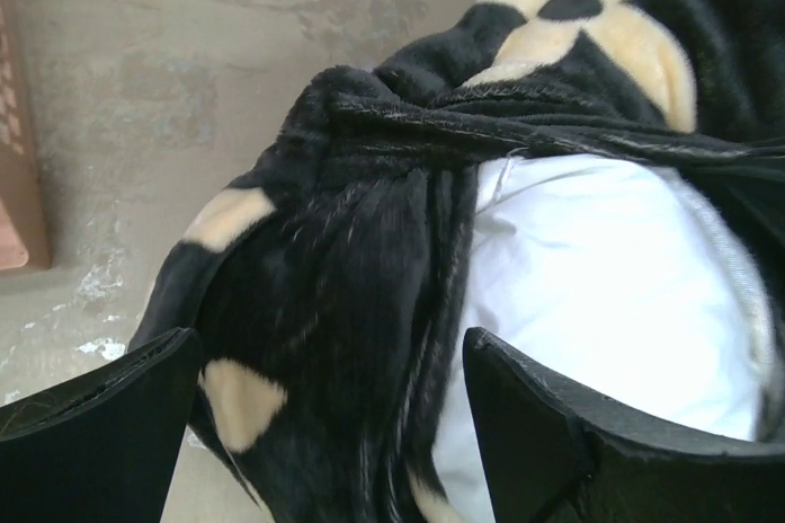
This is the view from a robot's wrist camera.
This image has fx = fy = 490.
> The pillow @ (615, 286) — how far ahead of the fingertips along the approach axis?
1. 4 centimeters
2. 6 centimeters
1
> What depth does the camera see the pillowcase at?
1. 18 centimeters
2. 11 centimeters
1
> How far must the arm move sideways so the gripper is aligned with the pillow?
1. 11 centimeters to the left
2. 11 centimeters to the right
2
